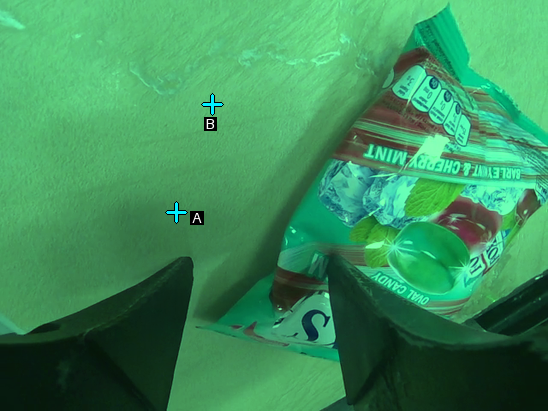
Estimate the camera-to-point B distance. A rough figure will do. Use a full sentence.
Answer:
Measured from the camera, point B is 13cm away.
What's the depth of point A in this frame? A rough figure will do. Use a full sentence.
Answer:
The estimated depth of point A from the camera is 15cm.
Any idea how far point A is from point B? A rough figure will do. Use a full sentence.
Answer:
The estimated distance from point B to point A is 5cm.
